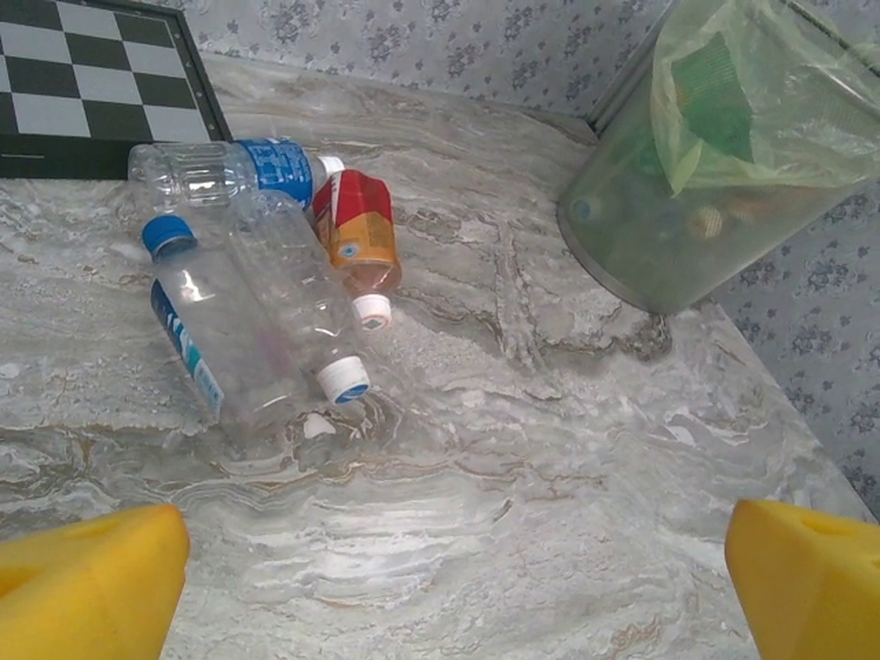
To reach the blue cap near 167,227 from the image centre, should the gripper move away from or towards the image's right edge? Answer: away from
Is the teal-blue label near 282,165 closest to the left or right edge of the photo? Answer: left
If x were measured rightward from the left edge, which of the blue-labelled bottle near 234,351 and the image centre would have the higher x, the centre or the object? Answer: the centre
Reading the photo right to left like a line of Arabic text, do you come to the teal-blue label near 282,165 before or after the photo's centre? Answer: after
